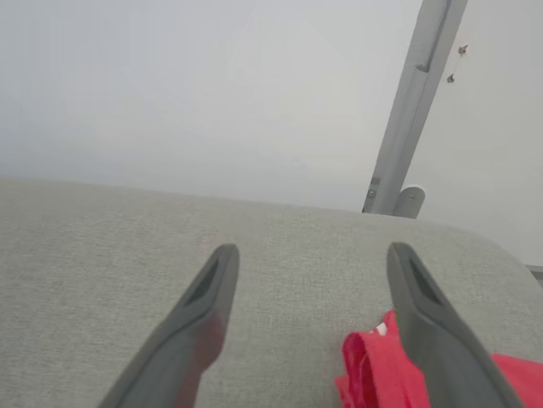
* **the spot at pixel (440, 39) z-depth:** 48 centimetres
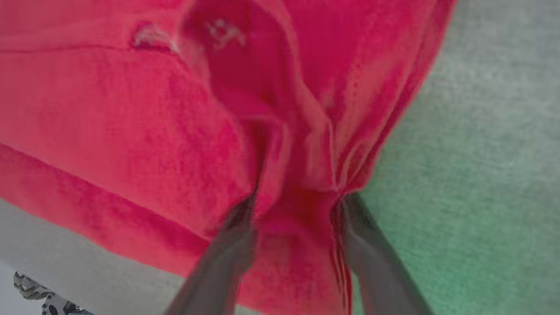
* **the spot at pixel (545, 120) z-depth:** 7 centimetres
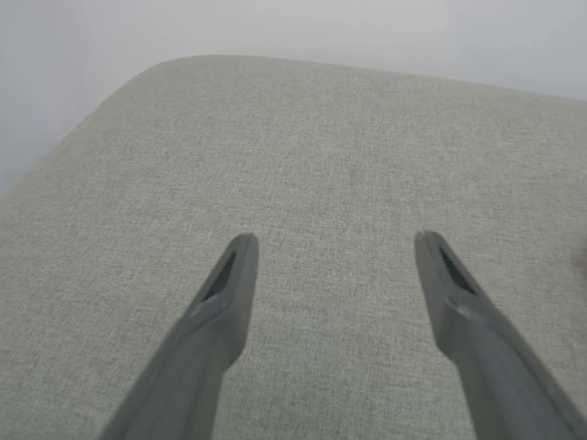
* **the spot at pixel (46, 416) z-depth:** 19 centimetres
